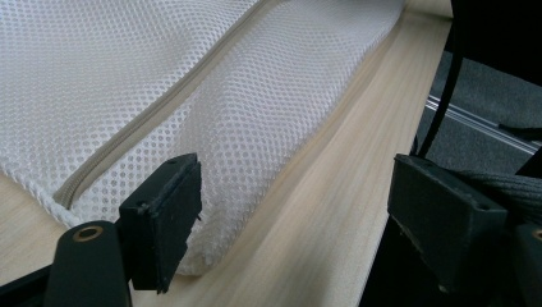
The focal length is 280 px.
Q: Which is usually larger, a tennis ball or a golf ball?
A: A tennis ball
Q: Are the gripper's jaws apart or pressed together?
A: The gripper's jaws are wide apart.
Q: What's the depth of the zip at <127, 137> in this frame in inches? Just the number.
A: 5.8
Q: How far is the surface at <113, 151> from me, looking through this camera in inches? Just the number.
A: 5.5
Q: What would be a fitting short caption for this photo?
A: Robot gripper over a laundry bag
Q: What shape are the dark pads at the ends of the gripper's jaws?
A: They are blocky, roughly like rectangular boxes.
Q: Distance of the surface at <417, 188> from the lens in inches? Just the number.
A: 3.3
